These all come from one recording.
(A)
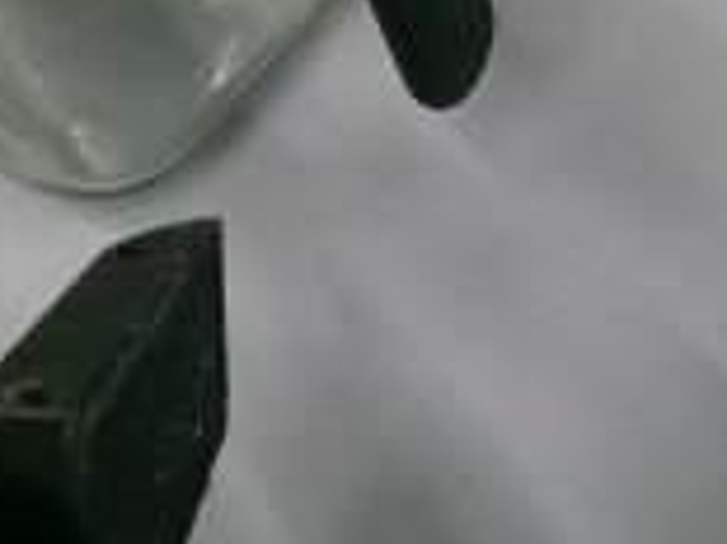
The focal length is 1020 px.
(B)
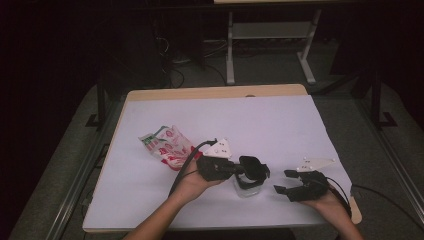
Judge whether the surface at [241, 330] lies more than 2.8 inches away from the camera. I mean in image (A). yes
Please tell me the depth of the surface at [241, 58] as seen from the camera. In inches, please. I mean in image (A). 6.0 inches
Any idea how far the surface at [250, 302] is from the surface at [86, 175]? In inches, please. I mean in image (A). 1.3 inches
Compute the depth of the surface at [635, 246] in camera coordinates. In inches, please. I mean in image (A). 5.0 inches
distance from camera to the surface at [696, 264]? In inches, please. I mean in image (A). 4.9 inches
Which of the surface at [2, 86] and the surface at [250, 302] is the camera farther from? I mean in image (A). the surface at [2, 86]
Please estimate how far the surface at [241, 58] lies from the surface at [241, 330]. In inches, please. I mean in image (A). 1.8 inches
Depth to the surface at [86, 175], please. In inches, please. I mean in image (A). 5.8 inches
